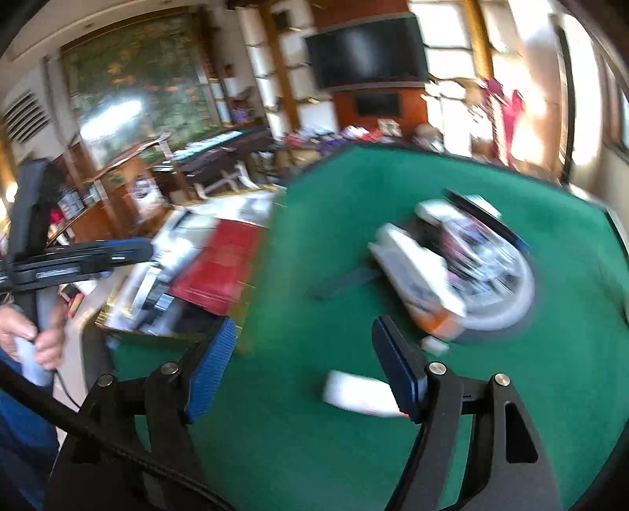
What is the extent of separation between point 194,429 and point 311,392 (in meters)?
0.114

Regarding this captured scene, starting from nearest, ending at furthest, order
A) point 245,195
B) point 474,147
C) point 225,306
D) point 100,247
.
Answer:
1. point 100,247
2. point 225,306
3. point 245,195
4. point 474,147

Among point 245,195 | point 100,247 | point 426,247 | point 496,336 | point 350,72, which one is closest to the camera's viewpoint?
point 100,247

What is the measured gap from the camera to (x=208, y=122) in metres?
2.686

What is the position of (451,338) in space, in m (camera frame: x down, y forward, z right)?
(0.071, 0.178, 0.133)

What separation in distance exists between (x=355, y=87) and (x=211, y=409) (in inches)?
98.12

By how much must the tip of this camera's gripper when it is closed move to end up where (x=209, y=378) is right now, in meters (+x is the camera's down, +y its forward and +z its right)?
(0.008, -0.052, -0.035)

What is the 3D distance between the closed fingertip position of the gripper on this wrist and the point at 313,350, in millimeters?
93

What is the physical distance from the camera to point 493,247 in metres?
0.199

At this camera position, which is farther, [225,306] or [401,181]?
[401,181]

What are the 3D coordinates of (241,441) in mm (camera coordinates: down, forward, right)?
(148, 151, -49)

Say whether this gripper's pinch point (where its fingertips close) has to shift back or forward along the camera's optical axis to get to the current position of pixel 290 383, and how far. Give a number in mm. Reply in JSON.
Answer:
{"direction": "forward", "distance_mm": 58}

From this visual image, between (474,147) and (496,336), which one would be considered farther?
(474,147)

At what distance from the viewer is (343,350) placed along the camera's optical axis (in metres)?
0.202

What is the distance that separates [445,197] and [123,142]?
10.177 ft

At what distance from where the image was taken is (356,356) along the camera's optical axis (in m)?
0.194

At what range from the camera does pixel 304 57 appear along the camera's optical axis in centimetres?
194.6

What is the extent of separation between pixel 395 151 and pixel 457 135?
69.8cm

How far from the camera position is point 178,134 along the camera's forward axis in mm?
2464

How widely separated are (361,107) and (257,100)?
5.021ft

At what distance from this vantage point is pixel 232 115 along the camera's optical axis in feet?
9.276

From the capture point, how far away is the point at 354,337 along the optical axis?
0.209 meters

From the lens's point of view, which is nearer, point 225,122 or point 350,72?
point 350,72

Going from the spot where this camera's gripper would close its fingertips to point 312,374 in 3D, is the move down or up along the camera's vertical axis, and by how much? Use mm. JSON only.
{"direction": "down", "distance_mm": 62}

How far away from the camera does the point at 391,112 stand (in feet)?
6.123

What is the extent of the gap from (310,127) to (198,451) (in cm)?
291.2

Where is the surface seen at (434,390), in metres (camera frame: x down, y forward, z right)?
(0.043, 0.061, 0.043)
